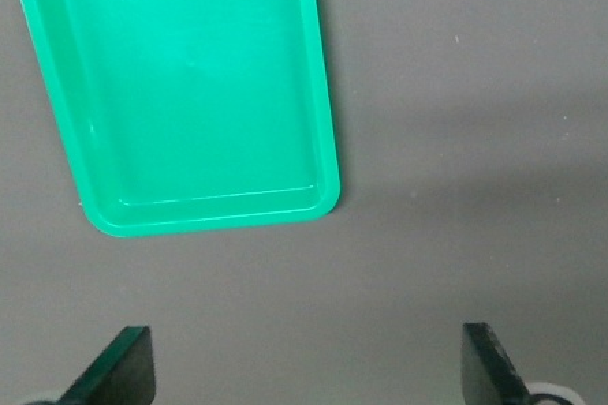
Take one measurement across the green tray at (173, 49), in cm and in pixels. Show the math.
Real span ≈ 26.7 cm
Opposite edges: (41, 69), (319, 29)
Span in the image = √((319 − 41)² + (69 − 29)²) = 281 px
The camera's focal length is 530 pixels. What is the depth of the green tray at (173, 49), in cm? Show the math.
Distance = focal length × real span ÷ span in the image = 530 × 26.7 ÷ 281 = 50.4 cm
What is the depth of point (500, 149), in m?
0.53
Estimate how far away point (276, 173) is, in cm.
54.5
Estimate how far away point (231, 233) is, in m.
0.57
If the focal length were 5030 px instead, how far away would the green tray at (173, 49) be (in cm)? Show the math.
Distance = focal length × real span ÷ span in the image = 5030 × 26.7 ÷ 281 = 477.9 cm
